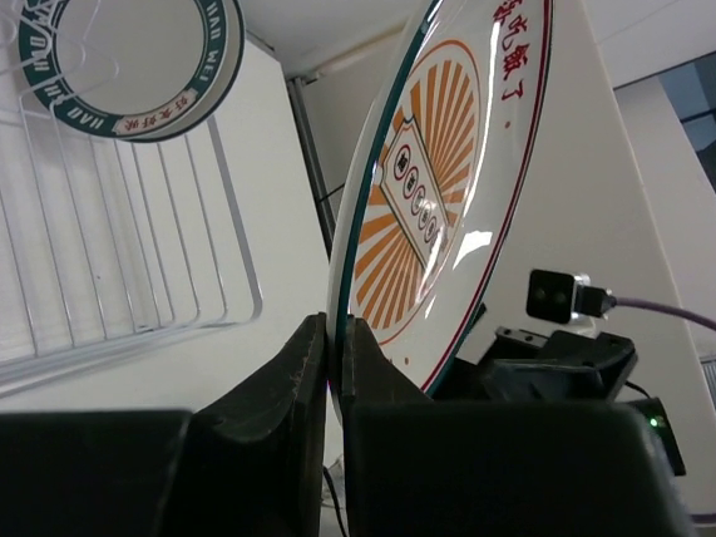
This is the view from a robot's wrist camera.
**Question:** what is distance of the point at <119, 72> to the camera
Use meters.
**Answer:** 0.424 meters

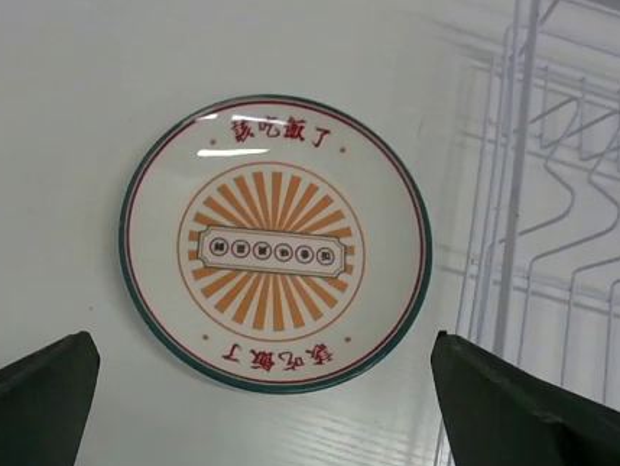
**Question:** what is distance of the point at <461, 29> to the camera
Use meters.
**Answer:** 0.475 meters

